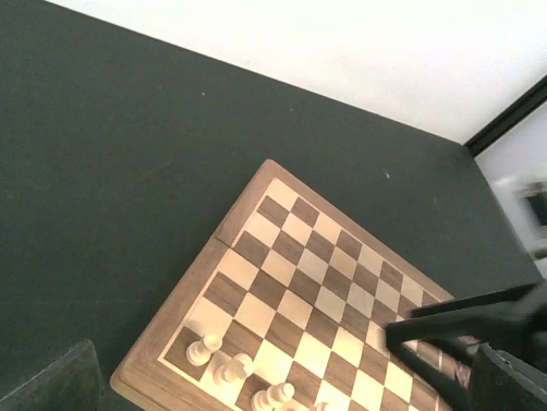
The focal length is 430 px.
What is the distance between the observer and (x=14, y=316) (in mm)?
283

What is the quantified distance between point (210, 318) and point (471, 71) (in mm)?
675

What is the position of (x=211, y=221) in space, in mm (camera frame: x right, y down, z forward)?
(-59, 16, 415)

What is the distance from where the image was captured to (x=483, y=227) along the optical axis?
0.705 metres

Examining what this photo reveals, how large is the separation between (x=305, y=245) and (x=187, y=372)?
0.179 meters

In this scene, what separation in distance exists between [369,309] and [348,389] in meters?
0.093

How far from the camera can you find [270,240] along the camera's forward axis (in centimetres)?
40.6

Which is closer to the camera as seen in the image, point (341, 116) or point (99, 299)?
point (99, 299)

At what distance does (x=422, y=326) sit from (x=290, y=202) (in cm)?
25.5

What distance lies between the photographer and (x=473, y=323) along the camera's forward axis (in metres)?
0.189

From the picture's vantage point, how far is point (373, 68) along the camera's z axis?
2.330 ft

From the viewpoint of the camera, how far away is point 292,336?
0.353 metres

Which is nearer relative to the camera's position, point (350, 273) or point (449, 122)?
point (350, 273)

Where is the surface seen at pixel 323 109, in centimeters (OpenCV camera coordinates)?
(7.6, -14.5, 65.6)

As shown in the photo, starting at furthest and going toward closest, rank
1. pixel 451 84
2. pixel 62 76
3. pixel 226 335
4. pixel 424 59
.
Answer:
pixel 451 84 > pixel 424 59 > pixel 62 76 > pixel 226 335

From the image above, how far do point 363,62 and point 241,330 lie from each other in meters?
0.520

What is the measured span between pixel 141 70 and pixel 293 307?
1.054ft

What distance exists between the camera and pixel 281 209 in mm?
440

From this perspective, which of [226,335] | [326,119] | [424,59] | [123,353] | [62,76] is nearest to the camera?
[123,353]

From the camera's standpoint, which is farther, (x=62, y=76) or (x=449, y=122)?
(x=449, y=122)

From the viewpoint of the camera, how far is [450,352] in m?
0.242

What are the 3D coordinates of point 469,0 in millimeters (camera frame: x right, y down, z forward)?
(292, -306, 640)

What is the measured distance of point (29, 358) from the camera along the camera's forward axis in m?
0.273
